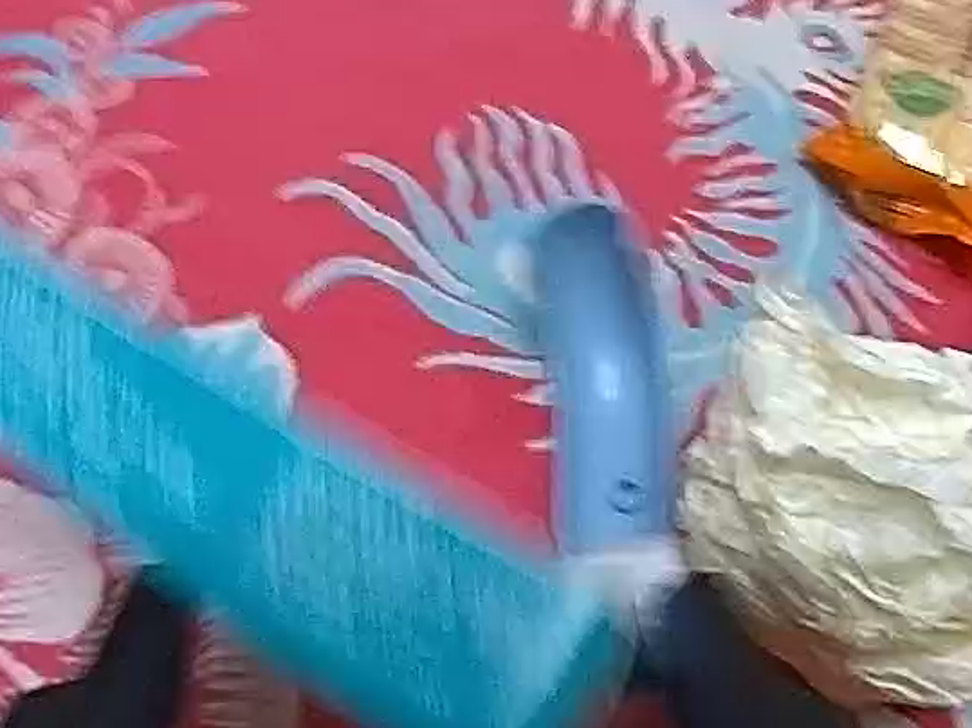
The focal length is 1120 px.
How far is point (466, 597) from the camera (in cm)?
10.9
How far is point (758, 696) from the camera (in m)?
0.10
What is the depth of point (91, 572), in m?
0.15
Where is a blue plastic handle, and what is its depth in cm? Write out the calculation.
Pixel: (585, 265)
Edges: (546, 381), (661, 371)
Span in the image = sqrt((661 - 546)^2 + (381 - 371)^2) = 115 px
Actual span ≈ 1.8 cm
Depth = focal length * actual span / span in the image = 1120 * 1.8 / 115 = 17.5 cm
